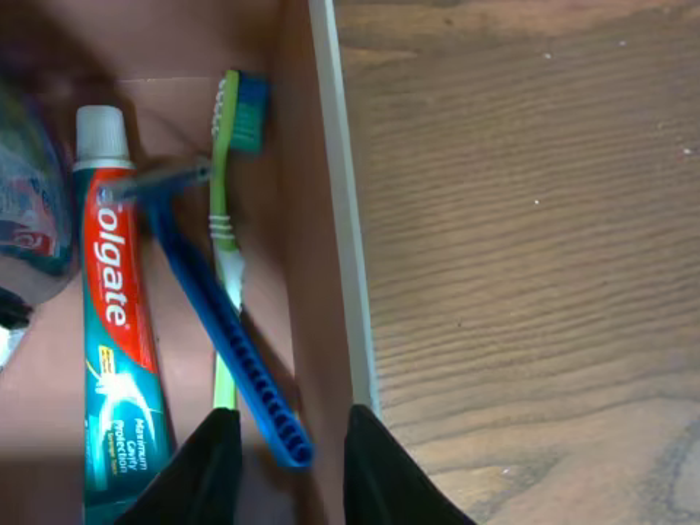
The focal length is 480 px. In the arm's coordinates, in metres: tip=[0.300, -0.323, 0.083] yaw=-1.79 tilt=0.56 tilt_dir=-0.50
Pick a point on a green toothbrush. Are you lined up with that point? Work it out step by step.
Green toothbrush: at (242, 89)
Where the gripper would land: (241, 371)
Gap right in the picture ≈ -0.001 m
Gap up in the picture ≈ 0.107 m
Picture right, in the arm's axes = (cos(yaw), sin(yaw)) = (cos(-1.79), sin(-1.79)) = (-0.217, -0.976)
Picture up, in the arm's axes = (-sin(yaw), cos(yaw)) = (0.976, -0.217)
Move = gap right × picture right + gap up × picture up = -0.001 × (-0.217, -0.976) + 0.107 × (0.976, -0.217) = (0.105, -0.022) m
Target = tip + move = (0.300, -0.323) + (0.105, -0.022) = (0.405, -0.345) m
Length of the move = √(0.105² + (-0.022)²) = 0.107 m
Lined up (within 0.02 m)? 0.107 ≥ 0.02, so no
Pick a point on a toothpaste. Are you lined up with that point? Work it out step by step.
Toothpaste: at (126, 417)
Where the gripper would land: (241, 371)
Gap right in the picture ≈ -0.040 m
Gap up in the picture ≈ -0.014 m
Picture right, in the arm's axes = (cos(yaw), sin(yaw)) = (cos(-1.79), sin(-1.79)) = (-0.217, -0.976)
Picture up, in the arm's axes = (-sin(yaw), cos(yaw)) = (0.976, -0.217)
Move = gap right × picture right + gap up × picture up = -0.040 × (-0.217, -0.976) + (-0.014) × (0.976, -0.217) = (-0.005, 0.042) m
Target = tip + move = (0.300, -0.323) + (-0.005, 0.042) = (0.295, -0.281) m
Length of the move = √((-0.005)² + 0.042²) = 0.042 m
Lined up (within 0.02 m)? 0.042 ≥ 0.02, so no
